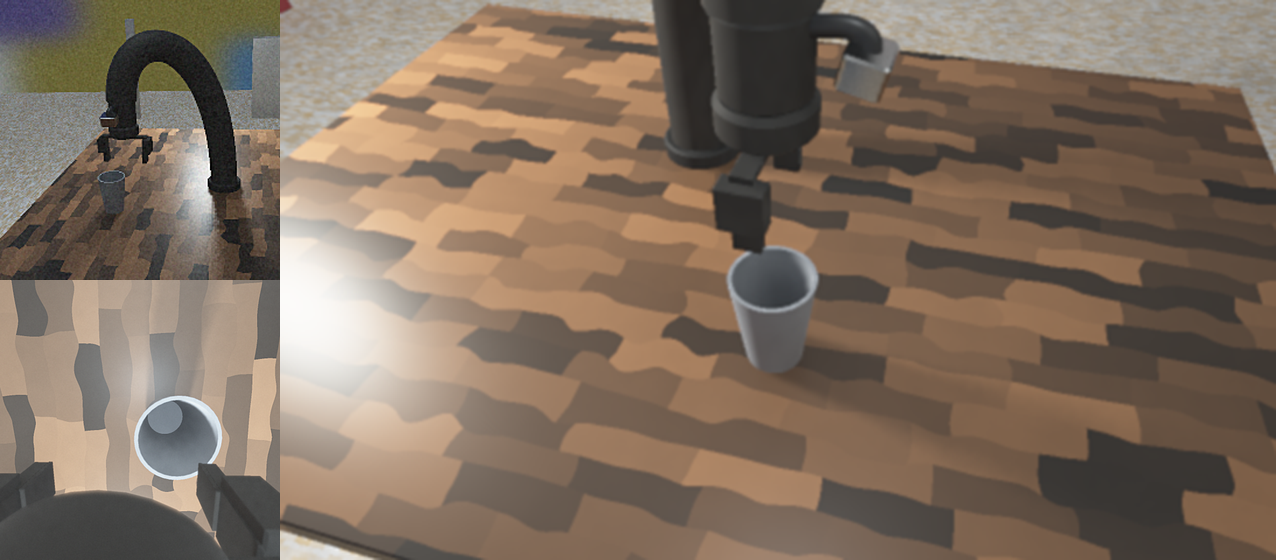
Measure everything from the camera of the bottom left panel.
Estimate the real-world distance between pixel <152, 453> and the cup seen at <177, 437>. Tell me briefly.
They're about 54 millimeters apart.

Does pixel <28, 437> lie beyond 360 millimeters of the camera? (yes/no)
no

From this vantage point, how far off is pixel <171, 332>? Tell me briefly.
Somewhere near 229 millimeters.

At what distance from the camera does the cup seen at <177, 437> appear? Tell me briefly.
Looks like 232 millimeters.

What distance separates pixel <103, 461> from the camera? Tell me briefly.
Roughly 263 millimeters from the viewpoint.

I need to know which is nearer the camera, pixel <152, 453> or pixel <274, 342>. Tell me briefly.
Going with pixel <152, 453>.

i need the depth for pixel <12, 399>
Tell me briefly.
About 247 millimeters from the camera.

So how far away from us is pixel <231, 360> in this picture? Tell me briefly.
Looks like 235 millimeters.

